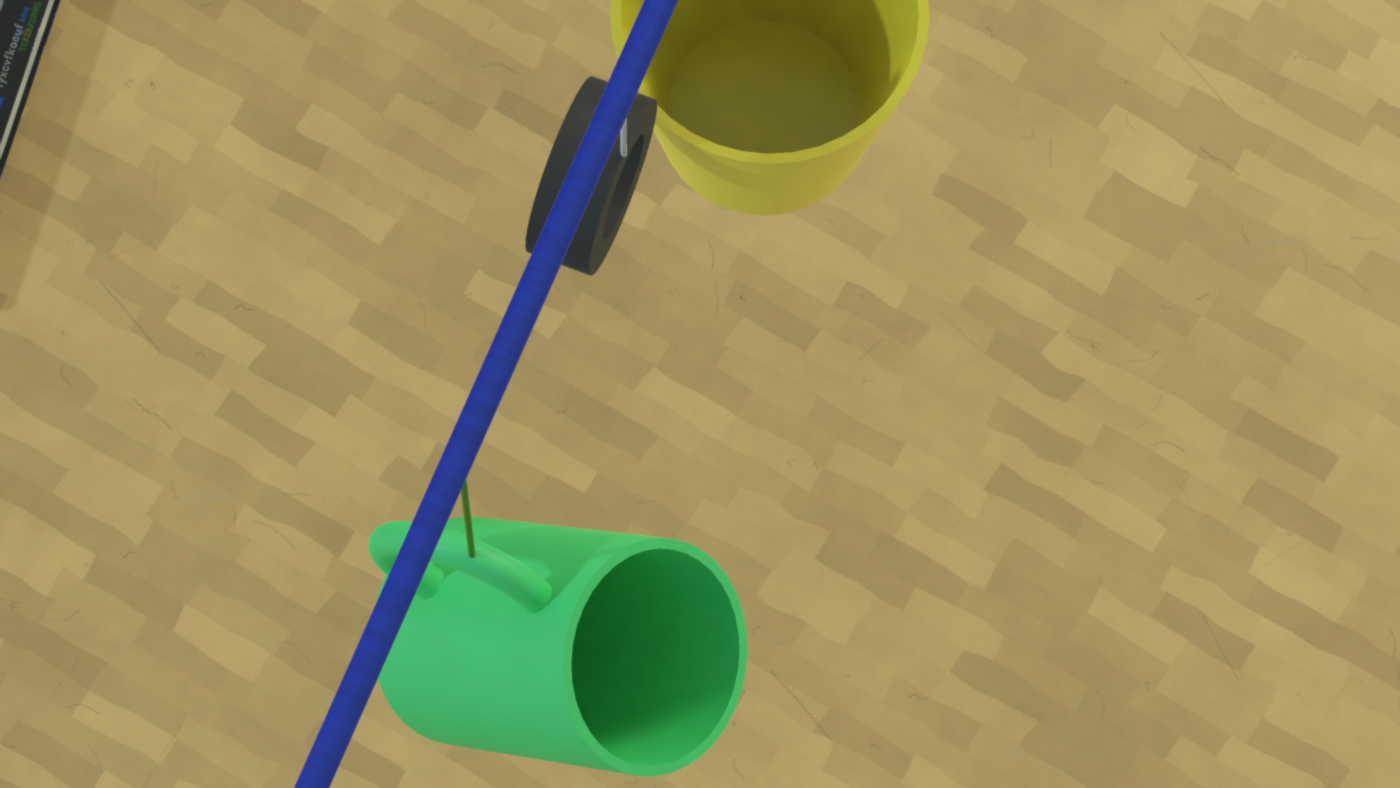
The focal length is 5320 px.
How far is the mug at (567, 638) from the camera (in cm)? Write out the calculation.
Real span ≈ 6.6 cm
Opposite edges: (547, 760), (586, 529)
Apparent span = √((586 − 547)² + (760 − 529)²) = 234 px
Distance from the camera = focal length × real span ÷ apparent span = 5320 × 6.6 ÷ 234 = 150.1 cm
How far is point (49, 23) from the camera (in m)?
1.904
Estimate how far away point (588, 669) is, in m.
1.567
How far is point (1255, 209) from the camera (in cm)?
188.8
